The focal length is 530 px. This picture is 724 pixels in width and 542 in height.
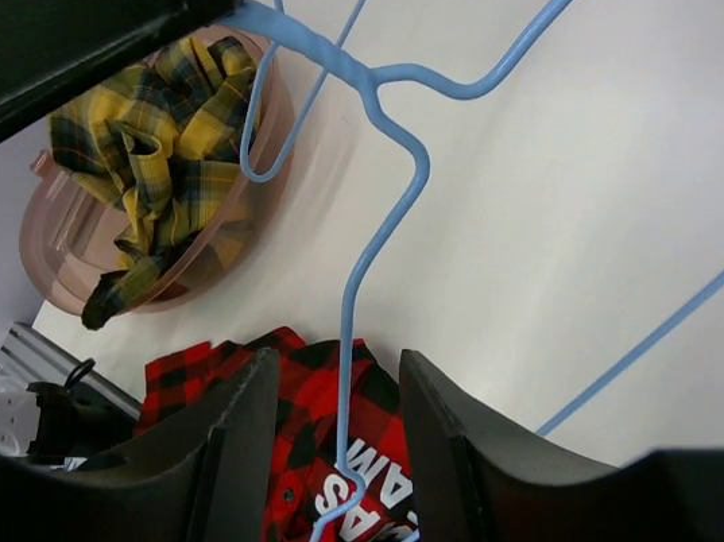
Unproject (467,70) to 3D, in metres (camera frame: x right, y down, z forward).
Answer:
(0.118, -0.225, 0.605)

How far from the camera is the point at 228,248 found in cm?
60.4

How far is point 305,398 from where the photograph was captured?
0.474m

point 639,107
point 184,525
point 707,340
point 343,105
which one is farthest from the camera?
point 343,105

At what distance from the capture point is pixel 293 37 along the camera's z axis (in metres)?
0.106

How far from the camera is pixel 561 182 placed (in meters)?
0.515

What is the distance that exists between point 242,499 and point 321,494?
399 mm

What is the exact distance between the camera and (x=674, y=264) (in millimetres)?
450

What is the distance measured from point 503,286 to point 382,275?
12.8 cm

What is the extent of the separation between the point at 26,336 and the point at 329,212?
54.7cm

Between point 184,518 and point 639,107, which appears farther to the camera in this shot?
point 639,107

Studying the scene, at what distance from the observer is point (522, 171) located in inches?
21.10

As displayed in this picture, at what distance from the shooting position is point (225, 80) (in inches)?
23.25

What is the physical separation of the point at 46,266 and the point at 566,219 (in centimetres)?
63.9

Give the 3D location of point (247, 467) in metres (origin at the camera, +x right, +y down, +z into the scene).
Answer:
(-0.023, 0.039, 0.104)

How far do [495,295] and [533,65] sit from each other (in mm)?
256

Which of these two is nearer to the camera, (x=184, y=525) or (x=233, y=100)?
(x=184, y=525)

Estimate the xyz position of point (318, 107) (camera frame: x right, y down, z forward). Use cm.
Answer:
(-5.6, -21.1, 68.7)

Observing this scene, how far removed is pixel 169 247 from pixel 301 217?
158 mm

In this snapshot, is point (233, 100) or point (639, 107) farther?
point (233, 100)

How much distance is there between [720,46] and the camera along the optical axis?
495 mm

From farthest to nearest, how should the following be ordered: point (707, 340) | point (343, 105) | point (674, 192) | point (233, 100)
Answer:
1. point (343, 105)
2. point (233, 100)
3. point (674, 192)
4. point (707, 340)

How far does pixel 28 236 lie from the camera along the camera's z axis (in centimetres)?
69.7
